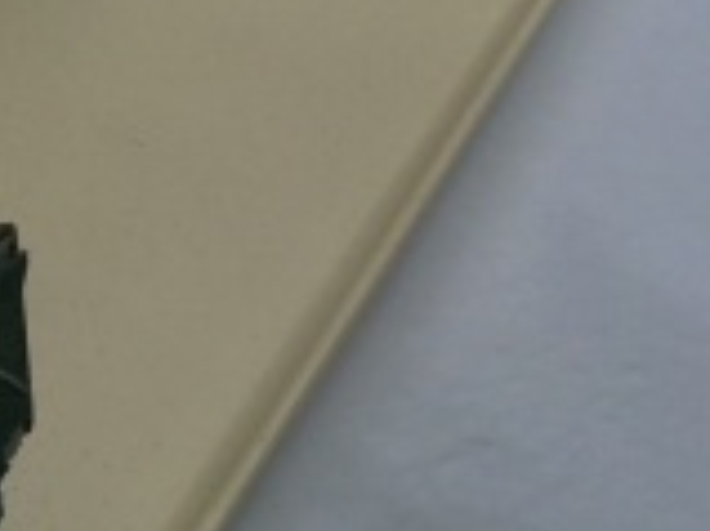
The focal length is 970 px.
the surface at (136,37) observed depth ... 196 mm
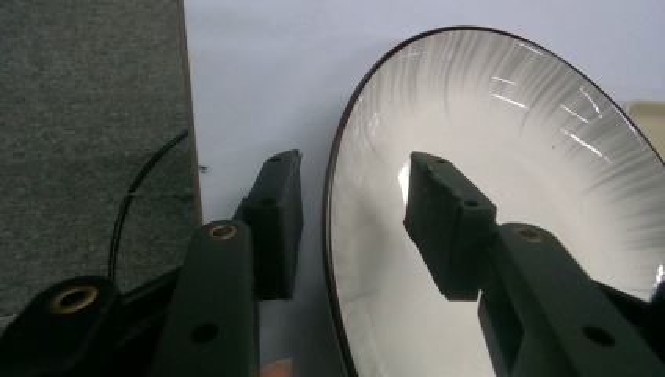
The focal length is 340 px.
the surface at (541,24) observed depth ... 221 mm
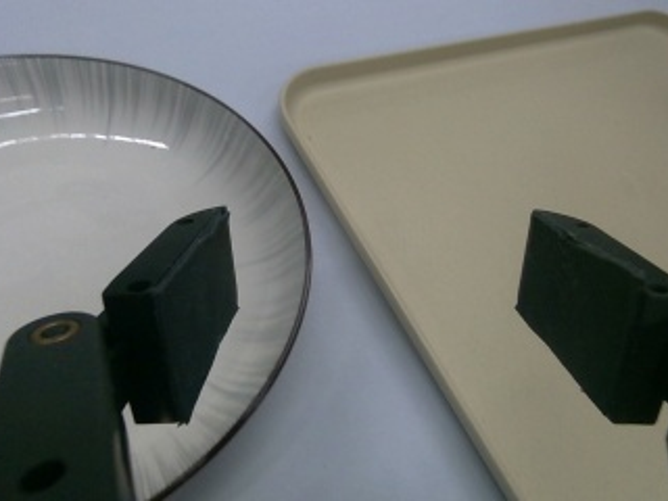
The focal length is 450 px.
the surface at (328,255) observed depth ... 202 mm
